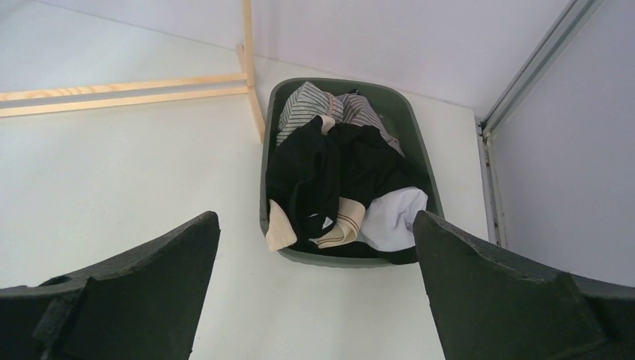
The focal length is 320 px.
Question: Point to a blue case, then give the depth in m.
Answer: This image doesn't seem to have a blue case in it.

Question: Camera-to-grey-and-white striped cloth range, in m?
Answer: 0.477 m

